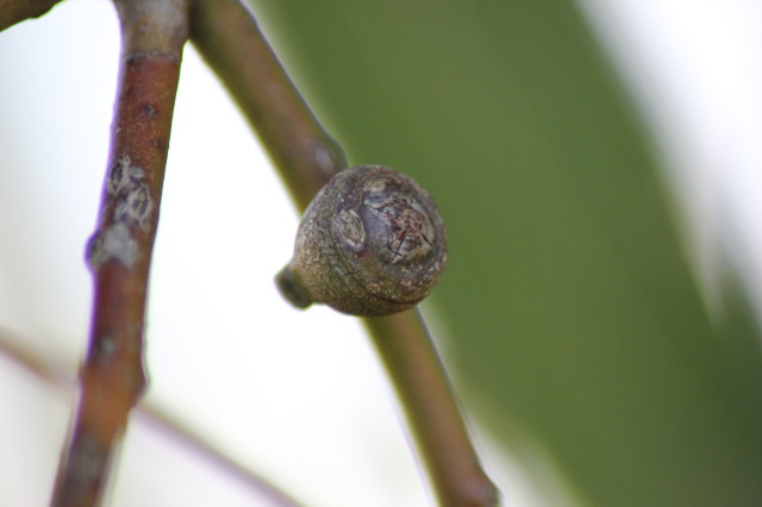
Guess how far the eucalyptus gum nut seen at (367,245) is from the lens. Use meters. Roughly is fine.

About 0.10 m.

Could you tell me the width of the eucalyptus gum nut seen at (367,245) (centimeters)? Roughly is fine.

About 1 cm.

